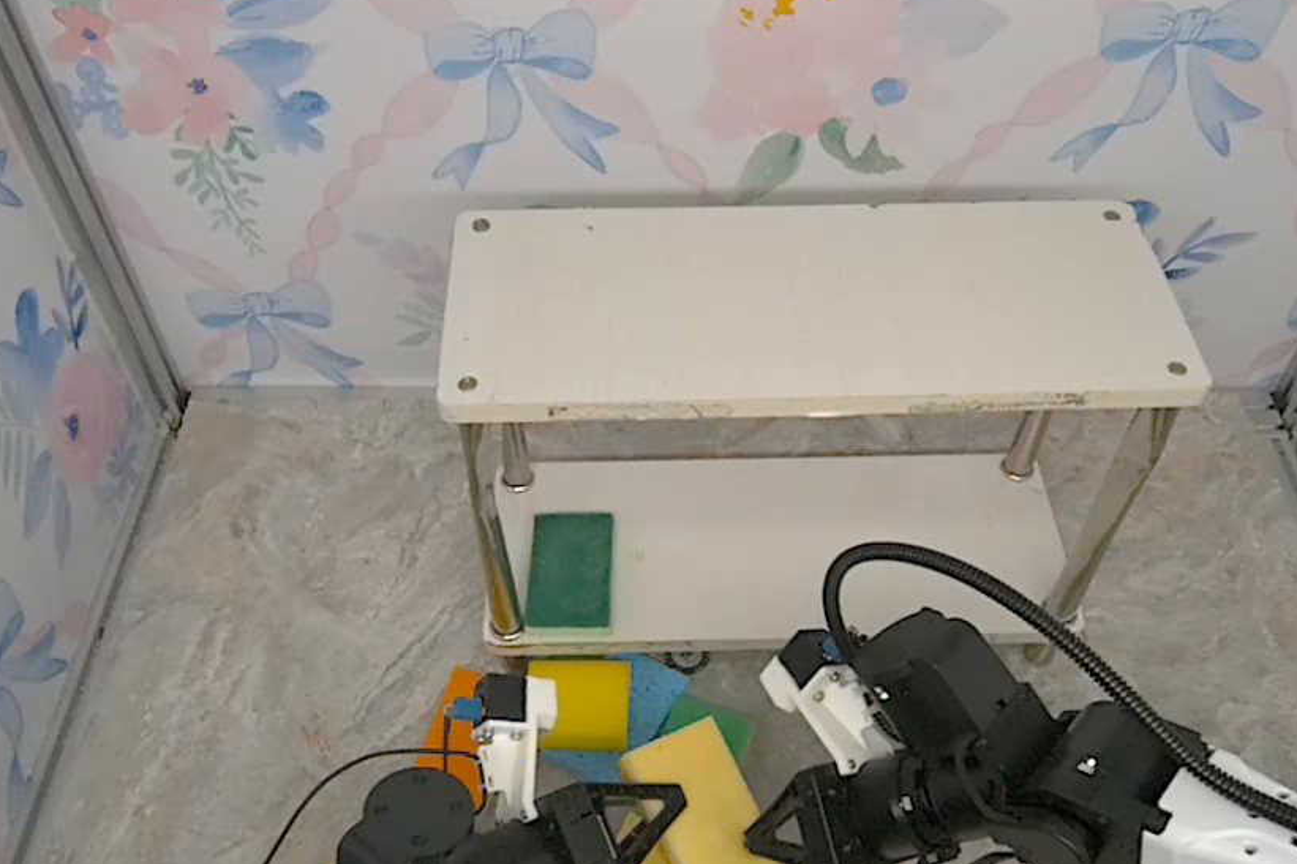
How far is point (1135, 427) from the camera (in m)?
0.818
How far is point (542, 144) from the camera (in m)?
1.046
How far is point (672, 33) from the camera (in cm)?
97.6
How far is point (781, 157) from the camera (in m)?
1.057
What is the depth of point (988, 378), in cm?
76.2
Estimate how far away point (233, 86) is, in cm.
99.7
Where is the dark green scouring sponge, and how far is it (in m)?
(571, 559), 0.997 m
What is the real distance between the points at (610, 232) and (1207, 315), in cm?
67.6
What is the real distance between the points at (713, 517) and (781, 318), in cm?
28.5
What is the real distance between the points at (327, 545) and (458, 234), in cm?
39.0
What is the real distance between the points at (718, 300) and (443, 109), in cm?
37.2
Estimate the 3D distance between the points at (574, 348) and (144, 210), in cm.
55.8
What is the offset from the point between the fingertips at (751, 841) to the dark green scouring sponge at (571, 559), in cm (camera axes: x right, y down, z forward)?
-13.5, -17.3, 23.4
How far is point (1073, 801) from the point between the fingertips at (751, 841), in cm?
26.2
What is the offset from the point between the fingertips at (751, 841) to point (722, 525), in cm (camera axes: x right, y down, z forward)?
-0.5, -20.3, 27.4
